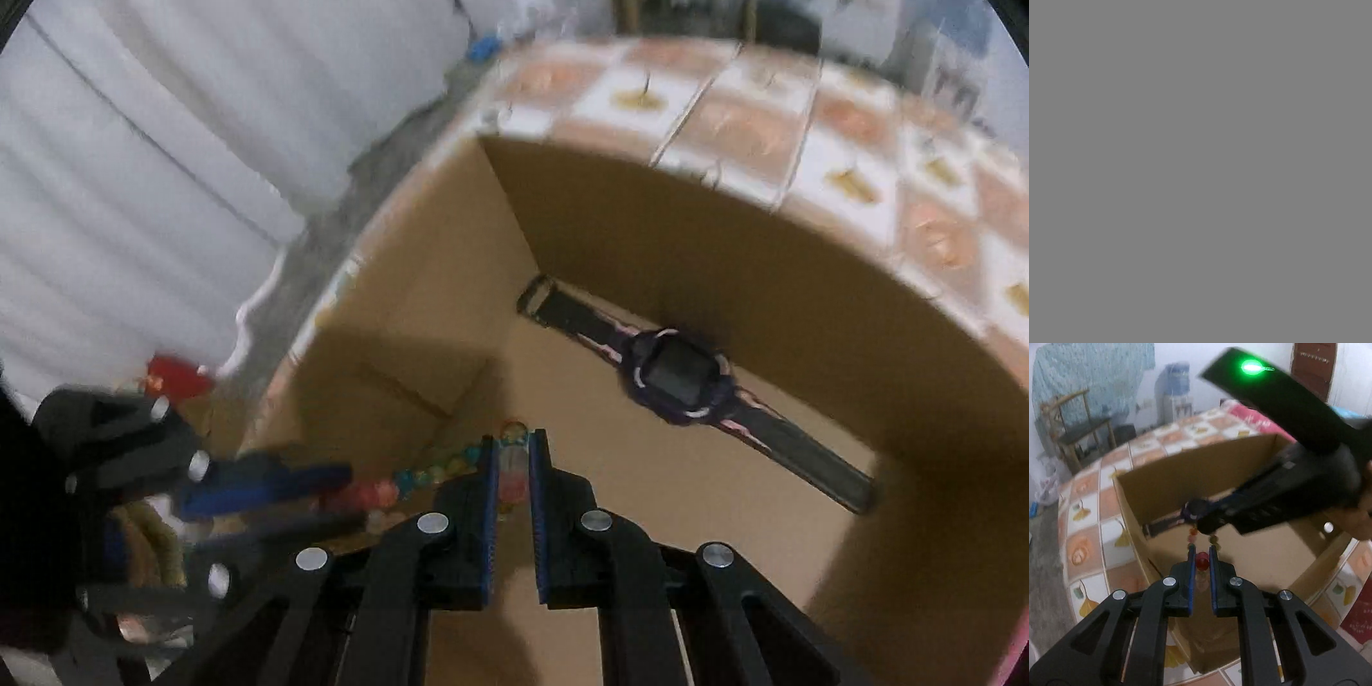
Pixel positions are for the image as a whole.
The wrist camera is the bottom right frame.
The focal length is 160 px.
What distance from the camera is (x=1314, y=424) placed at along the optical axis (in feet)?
0.173

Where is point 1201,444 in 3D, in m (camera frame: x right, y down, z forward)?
(0.002, -0.198, 0.432)

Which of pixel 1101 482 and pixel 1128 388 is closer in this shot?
pixel 1101 482

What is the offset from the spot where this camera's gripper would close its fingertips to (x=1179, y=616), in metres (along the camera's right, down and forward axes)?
(-0.013, 0.019, -0.063)

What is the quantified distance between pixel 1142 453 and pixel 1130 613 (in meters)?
0.433

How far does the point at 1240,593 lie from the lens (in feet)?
0.234

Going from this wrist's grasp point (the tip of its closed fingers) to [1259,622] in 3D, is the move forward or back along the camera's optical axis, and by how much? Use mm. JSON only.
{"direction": "back", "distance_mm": 79}

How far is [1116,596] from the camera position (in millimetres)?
63

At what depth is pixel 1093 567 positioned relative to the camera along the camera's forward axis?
0.704 feet

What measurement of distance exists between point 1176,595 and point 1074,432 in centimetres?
134.9

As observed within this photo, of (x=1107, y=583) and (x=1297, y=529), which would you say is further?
(x=1297, y=529)

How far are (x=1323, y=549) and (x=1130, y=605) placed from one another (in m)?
0.305

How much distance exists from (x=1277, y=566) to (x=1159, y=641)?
221 mm

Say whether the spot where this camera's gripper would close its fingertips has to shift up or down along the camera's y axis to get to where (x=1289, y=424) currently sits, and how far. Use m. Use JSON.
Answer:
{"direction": "up", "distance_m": 0.075}

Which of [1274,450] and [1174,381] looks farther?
[1174,381]

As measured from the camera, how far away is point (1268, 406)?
2.33 inches

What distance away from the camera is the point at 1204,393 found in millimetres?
1531

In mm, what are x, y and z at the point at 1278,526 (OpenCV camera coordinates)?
(136, 22, 263)

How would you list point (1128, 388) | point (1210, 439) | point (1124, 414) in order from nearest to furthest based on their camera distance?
point (1210, 439) → point (1128, 388) → point (1124, 414)

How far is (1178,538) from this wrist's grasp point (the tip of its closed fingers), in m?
0.124

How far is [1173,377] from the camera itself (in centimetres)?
115.6

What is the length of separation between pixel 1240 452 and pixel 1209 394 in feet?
6.149

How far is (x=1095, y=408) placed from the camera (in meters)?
1.105

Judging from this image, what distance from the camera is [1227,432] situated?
0.462m

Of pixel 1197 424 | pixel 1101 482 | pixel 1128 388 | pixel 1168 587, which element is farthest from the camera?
pixel 1128 388

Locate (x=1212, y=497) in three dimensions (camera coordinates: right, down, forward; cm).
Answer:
(2.3, -3.3, 30.3)

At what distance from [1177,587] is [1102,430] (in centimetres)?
164.9
